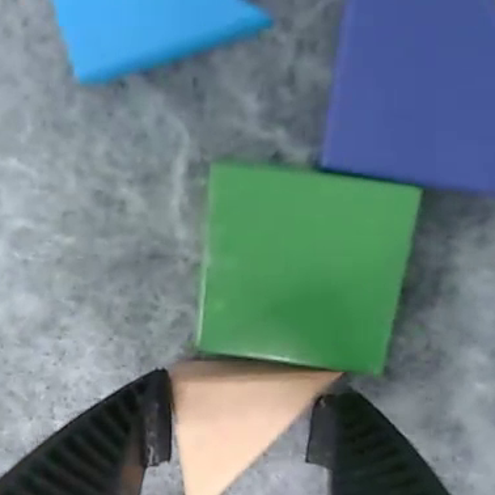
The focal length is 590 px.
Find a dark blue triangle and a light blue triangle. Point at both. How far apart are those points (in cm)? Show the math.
Dark blue triangle: at (440, 94), depth ≈ 9.2 cm
Light blue triangle: at (138, 25), depth ≈ 9.6 cm
Gap across the image ≈ 4.9 cm
Depth gap = 9.6 − 9.2 = 0.4 cm
Straight-line distance = √(gap across the image² + depth gap²) = √(4.9² + 0.4²) = 4.9 cm
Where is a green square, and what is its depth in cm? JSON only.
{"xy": [303, 269], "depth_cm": 10.5}
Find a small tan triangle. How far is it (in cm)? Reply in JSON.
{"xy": [231, 431], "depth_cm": 11.5}
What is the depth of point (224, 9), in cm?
9.3
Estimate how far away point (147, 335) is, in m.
0.125
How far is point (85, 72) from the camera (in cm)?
10.0
